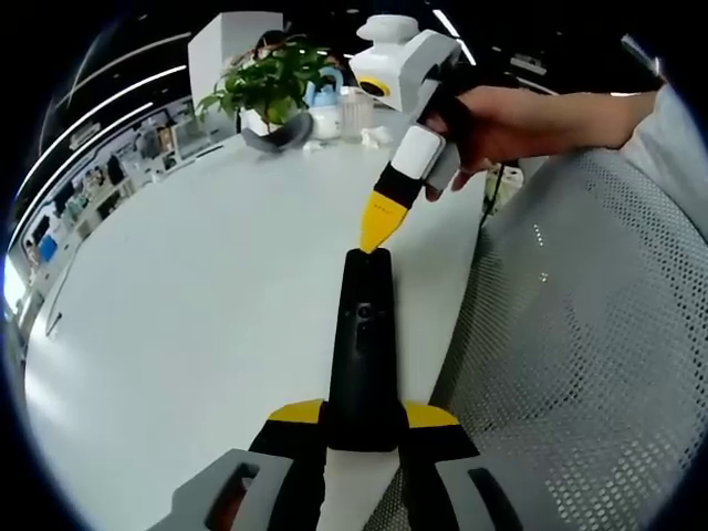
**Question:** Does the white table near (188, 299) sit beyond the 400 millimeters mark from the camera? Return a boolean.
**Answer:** false

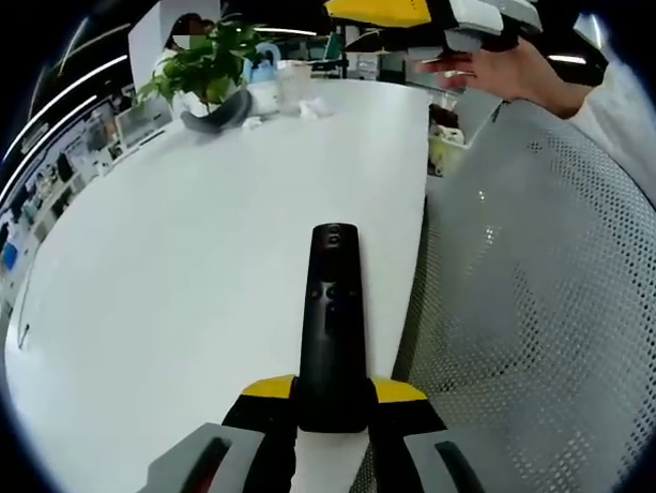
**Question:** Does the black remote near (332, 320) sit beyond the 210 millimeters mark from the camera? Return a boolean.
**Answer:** false

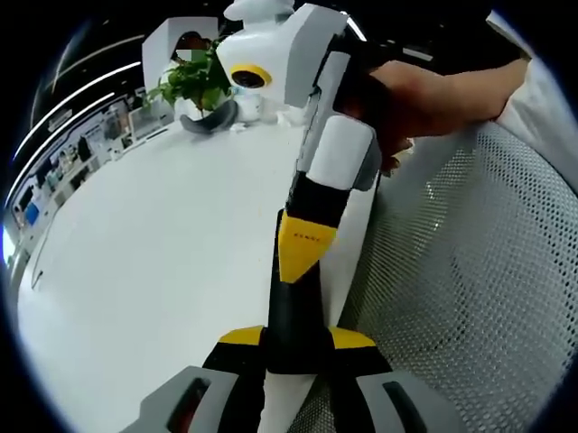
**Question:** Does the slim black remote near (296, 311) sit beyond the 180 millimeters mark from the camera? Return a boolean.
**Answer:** false

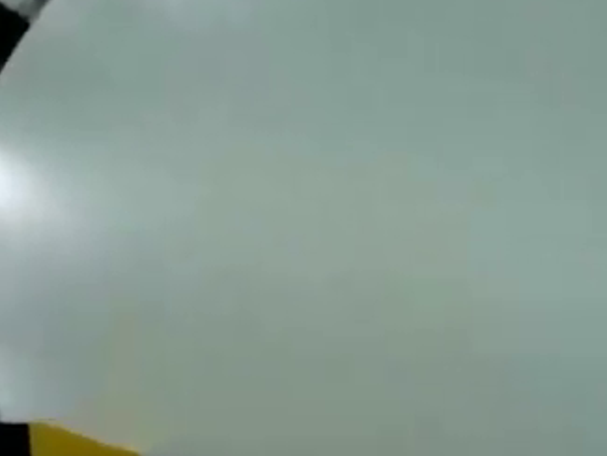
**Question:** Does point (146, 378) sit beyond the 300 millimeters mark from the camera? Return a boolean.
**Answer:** false

